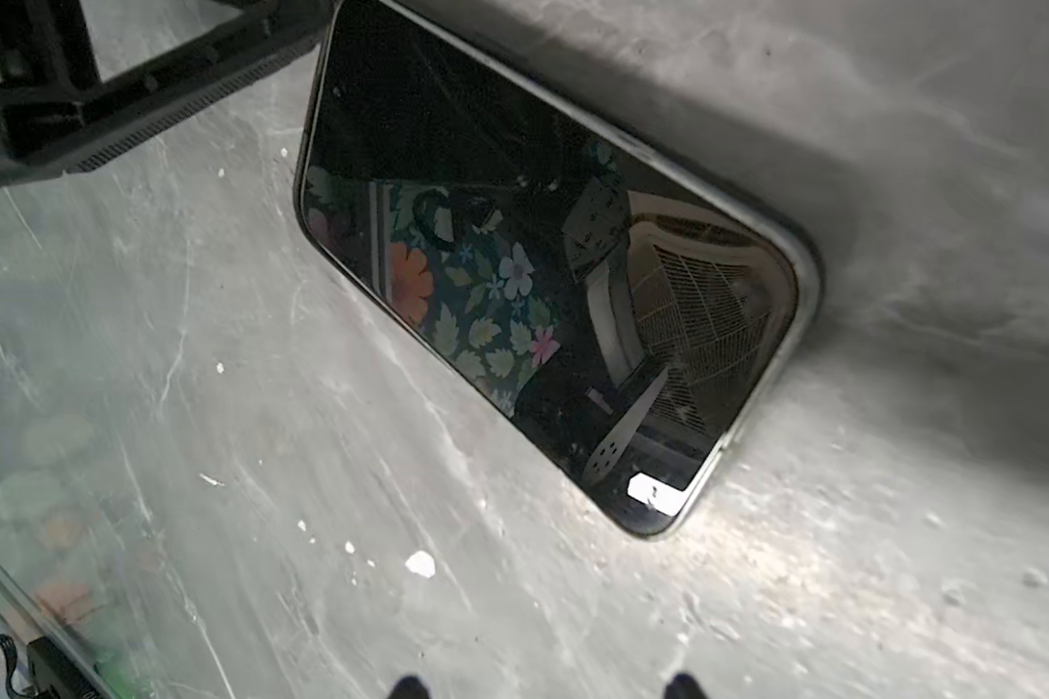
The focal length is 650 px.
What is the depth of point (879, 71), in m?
0.121
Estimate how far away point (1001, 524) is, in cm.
12.2
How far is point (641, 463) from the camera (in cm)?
14.9
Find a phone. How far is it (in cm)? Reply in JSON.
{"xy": [609, 297], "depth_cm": 14.8}
